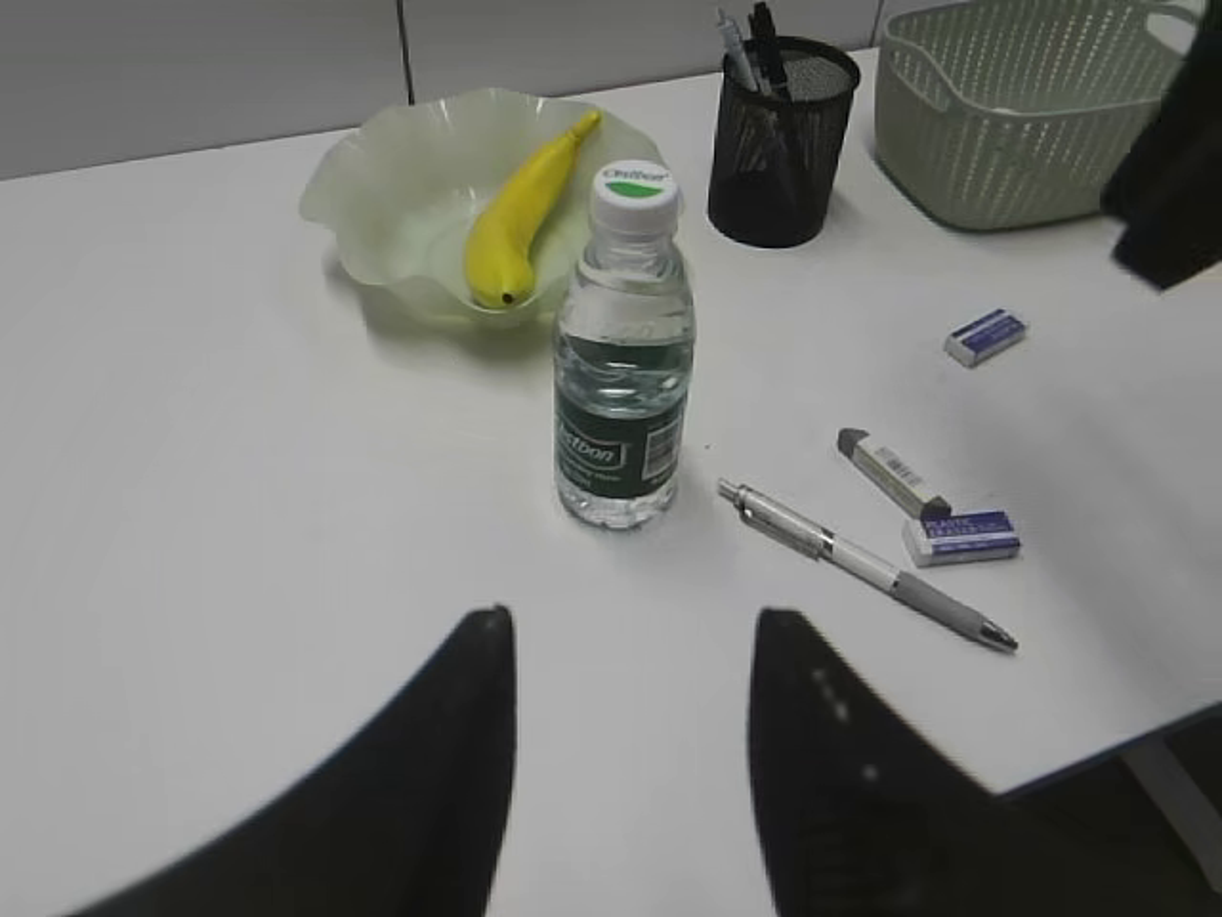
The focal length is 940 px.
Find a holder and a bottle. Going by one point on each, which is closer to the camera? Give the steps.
Holder: at (781, 144), depth: about 54.7 cm
Bottle: at (625, 352), depth: about 36.0 cm
Depths: 36.0 < 54.7
Answer: bottle
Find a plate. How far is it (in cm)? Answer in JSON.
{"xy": [392, 201], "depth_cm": 58.0}
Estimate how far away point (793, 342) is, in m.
0.53
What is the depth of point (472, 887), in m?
0.10
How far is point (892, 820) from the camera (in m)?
0.07
